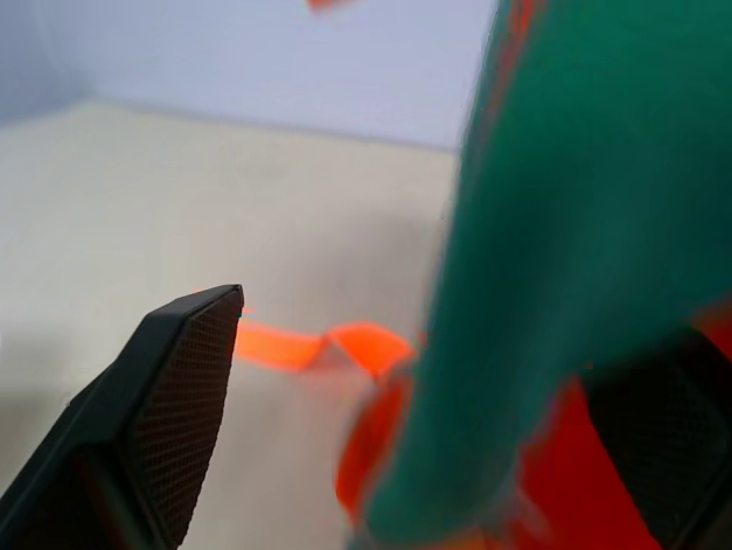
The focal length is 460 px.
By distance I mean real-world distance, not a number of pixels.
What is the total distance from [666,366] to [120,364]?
82 millimetres

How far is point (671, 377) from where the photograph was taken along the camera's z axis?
0.228 feet

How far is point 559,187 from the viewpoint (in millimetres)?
65

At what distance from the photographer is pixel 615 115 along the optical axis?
0.192 feet

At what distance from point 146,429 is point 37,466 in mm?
12

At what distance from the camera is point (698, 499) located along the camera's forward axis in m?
0.065

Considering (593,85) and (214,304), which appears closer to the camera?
(593,85)

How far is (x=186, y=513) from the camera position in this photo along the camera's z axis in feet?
0.238

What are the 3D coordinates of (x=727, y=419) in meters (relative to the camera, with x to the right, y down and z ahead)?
(0.048, 0.019, 0.060)

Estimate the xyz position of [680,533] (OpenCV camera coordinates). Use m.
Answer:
(0.046, 0.038, 0.067)

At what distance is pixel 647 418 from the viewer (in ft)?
0.244

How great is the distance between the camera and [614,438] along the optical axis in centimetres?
8.1

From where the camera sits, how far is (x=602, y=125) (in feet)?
0.196

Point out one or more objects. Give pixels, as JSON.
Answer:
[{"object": "blurred teal strap", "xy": [557, 253]}]

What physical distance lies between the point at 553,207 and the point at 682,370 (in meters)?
0.031

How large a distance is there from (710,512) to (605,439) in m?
0.020

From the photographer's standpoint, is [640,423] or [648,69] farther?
[640,423]
